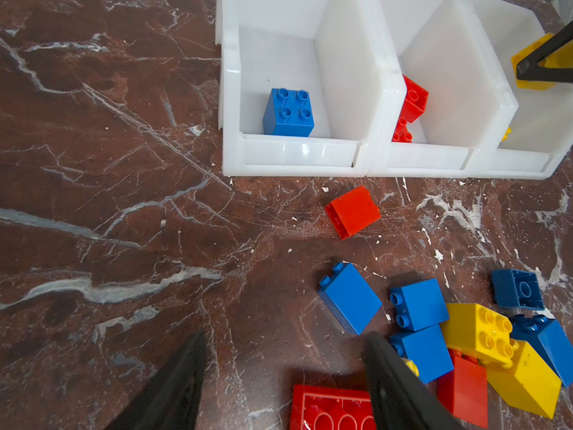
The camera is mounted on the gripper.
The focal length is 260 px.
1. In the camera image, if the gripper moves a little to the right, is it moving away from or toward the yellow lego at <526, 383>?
Toward
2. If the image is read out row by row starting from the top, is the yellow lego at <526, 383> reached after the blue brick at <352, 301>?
Yes
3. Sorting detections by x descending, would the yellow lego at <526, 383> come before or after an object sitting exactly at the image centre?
Before
